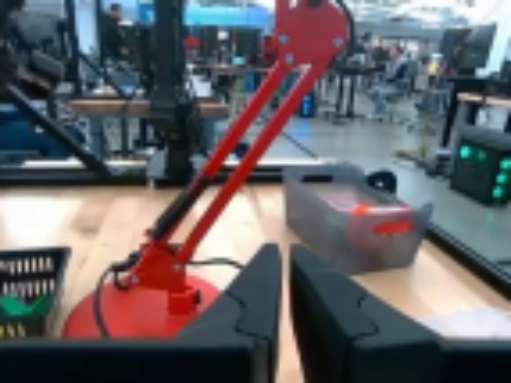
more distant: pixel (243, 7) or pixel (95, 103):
pixel (243, 7)
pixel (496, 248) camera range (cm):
235
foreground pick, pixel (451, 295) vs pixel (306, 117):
pixel (451, 295)
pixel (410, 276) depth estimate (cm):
47
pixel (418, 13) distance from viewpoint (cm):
443
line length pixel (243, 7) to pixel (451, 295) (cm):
413
